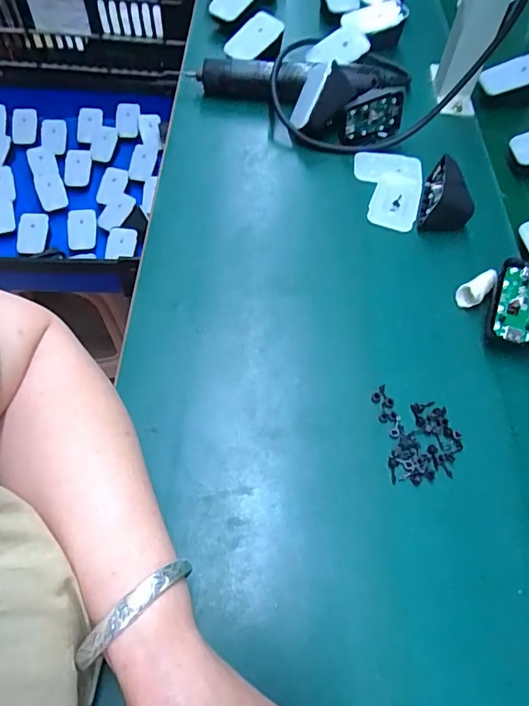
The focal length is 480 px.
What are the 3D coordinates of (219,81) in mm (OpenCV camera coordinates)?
(-49, -300, 528)

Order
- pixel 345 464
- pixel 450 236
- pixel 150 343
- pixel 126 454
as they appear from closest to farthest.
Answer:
pixel 126 454 < pixel 345 464 < pixel 150 343 < pixel 450 236

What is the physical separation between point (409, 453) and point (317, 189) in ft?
0.91

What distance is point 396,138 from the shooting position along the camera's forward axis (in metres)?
0.51

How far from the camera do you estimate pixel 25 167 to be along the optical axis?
33.68 inches

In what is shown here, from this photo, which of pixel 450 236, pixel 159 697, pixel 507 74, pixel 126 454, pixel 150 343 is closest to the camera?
pixel 159 697

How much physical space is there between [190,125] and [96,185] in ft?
1.25

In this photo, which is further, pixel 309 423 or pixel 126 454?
pixel 309 423

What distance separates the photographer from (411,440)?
0.35 m

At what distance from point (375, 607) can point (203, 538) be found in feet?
0.38

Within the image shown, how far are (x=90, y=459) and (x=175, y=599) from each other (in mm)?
80

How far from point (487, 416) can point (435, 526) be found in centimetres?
9.6

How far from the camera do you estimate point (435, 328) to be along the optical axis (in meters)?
0.40

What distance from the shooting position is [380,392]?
0.37 meters

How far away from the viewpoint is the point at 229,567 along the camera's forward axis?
30.2 cm

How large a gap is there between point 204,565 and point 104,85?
912mm

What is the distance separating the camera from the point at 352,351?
0.39 meters

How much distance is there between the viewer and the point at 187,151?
503 mm

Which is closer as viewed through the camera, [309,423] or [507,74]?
[309,423]

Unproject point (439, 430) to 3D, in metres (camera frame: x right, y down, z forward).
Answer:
(0.129, 0.058, 0.353)

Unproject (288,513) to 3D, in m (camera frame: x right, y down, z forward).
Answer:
(0.016, 0.108, 0.321)

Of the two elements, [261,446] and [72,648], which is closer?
[72,648]

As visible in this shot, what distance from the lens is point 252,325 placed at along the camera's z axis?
392mm
